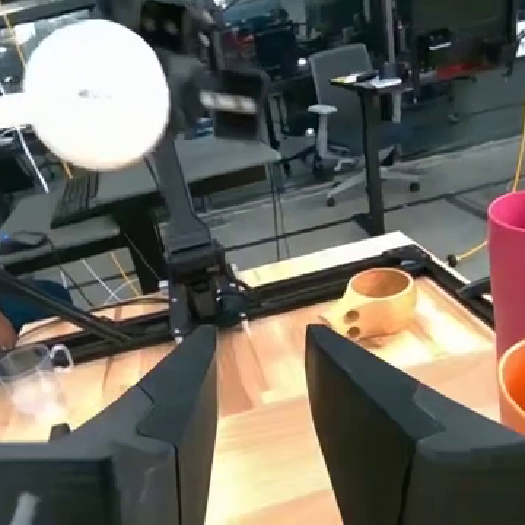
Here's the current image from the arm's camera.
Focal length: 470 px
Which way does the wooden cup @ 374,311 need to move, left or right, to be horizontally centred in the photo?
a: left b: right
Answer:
a
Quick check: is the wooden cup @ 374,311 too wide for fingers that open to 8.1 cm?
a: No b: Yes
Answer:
b
